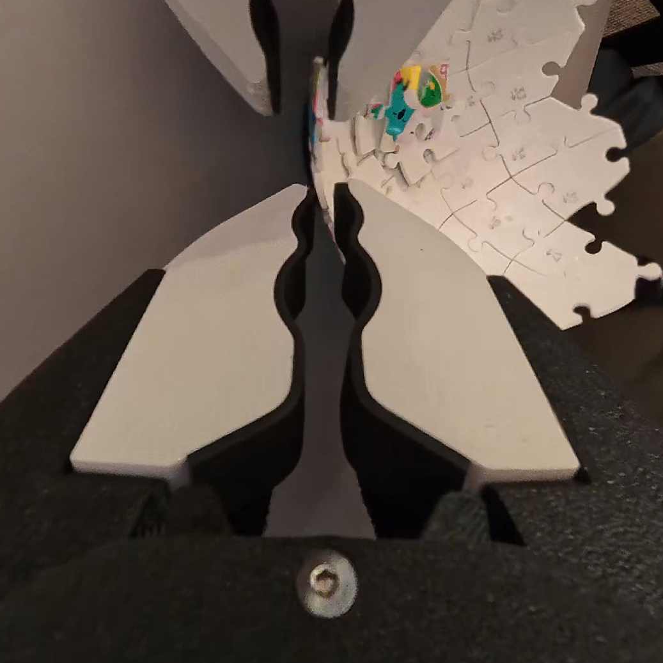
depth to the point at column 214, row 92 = 6.0in
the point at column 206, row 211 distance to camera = 6.5in
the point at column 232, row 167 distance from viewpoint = 6.5in
